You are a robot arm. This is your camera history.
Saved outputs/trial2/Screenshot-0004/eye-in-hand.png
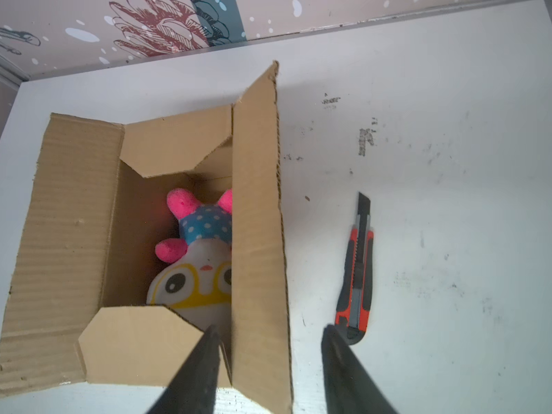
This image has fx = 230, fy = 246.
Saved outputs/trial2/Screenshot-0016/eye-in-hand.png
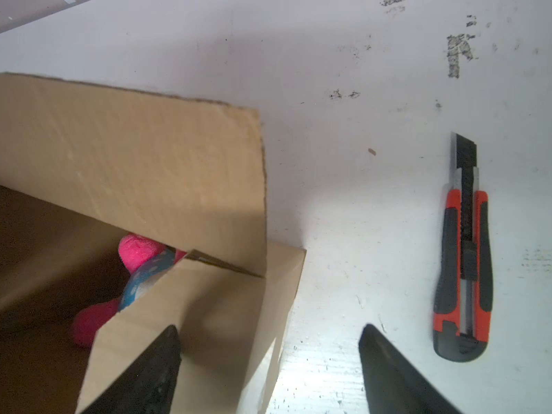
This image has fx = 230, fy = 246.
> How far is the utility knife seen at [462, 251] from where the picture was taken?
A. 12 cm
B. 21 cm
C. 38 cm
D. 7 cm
B.
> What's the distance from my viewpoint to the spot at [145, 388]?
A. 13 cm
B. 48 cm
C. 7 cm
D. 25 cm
C.
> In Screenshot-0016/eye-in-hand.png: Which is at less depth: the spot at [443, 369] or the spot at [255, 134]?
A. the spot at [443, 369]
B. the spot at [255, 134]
B.
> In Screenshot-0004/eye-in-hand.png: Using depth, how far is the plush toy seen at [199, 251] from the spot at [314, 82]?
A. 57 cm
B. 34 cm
B.
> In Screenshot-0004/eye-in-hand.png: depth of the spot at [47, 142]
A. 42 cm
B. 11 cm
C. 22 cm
C.
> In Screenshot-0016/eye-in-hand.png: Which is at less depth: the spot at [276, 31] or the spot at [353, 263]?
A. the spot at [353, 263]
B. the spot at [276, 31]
A.
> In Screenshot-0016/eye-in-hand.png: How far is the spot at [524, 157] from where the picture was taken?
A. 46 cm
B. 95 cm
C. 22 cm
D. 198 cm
C.
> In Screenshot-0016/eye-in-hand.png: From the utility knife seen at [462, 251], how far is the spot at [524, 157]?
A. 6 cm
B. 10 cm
B.
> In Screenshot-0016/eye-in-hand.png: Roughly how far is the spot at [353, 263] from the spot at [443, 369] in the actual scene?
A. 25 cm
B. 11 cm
B.
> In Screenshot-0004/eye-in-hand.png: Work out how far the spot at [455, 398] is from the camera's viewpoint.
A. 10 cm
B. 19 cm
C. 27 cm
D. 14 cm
C.
